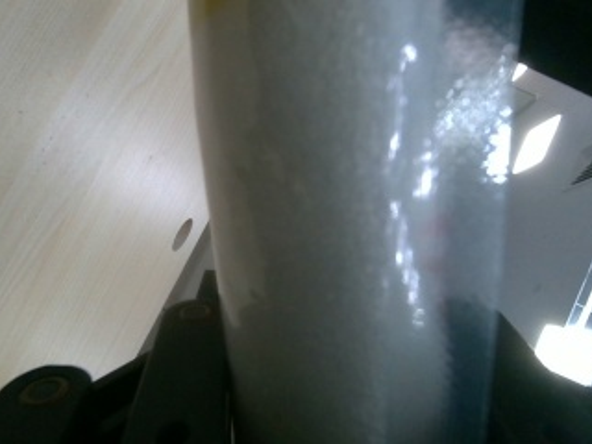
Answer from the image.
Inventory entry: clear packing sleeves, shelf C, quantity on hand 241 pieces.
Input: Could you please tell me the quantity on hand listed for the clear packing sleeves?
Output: 241 pieces
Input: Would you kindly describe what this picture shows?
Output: A large, shiny, pale grey-white object fills the middle of the view, with black gripper parts near the bottom, a light wood-grain surface on the left and bright ceiling lights on the right.
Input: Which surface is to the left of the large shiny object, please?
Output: A light wood-grain surface
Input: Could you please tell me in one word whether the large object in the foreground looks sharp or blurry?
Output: Blurry
Input: How far does the point seen at column 352, row 230 lie from the point of view of this shot? Round it. Answer in a sentence.
Output: The distance between the camera and the point seen at column 352, row 230 comes out to 0.06 meters.
Input: How far is the spot at pixel column 172, row 345 from me, looking through this camera? Round it. Answer in a sentence.
Output: The estimated depth of the spot at pixel column 172, row 345 from the camera is 0.07 meters.
